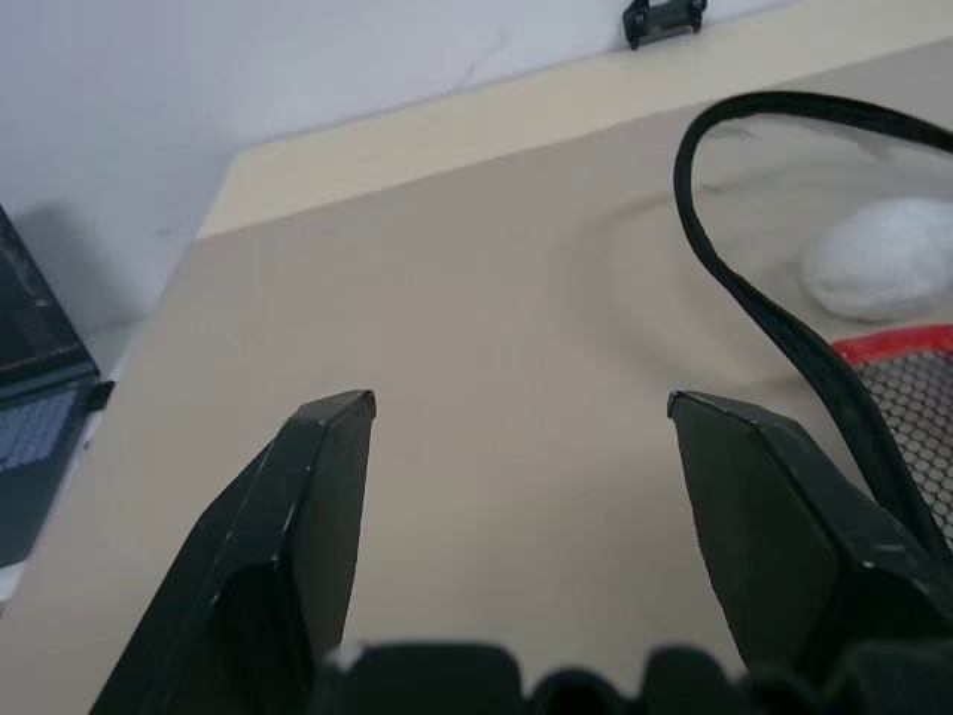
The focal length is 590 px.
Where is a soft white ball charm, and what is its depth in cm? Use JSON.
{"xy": [882, 267], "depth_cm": 21.8}
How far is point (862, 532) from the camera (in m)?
0.061
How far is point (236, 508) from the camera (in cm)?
6.5
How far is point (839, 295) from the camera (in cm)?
22.2
